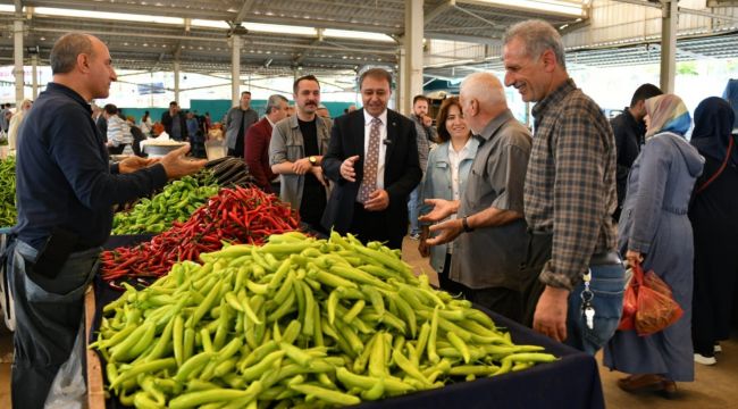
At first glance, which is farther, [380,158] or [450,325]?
[380,158]

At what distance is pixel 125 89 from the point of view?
103 feet

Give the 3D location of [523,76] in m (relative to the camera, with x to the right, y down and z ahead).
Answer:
(0.57, -0.47, 2.32)

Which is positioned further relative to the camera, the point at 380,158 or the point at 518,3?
the point at 518,3

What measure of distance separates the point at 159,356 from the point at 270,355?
0.37 m

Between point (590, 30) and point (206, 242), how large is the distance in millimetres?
16969

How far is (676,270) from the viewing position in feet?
12.2

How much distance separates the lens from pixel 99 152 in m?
2.76

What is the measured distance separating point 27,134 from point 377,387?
2.04 meters

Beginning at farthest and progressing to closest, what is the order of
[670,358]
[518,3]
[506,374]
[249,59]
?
[249,59] > [518,3] > [670,358] > [506,374]

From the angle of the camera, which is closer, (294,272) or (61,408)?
(294,272)

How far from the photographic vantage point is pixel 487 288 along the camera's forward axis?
293 centimetres

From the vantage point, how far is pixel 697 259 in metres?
4.37

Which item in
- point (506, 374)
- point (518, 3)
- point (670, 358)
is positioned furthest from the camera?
point (518, 3)

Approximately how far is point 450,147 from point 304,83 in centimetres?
115

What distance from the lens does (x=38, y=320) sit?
2.89m

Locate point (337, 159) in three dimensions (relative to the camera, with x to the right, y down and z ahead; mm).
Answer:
(-191, -274, 3865)

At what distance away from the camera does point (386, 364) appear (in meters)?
1.63

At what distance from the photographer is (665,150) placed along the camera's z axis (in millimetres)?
3529

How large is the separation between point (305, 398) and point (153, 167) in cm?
182

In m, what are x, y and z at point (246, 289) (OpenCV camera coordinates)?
(-0.34, 0.24, 1.77)

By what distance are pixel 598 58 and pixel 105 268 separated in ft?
65.6

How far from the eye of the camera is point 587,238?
2139 millimetres
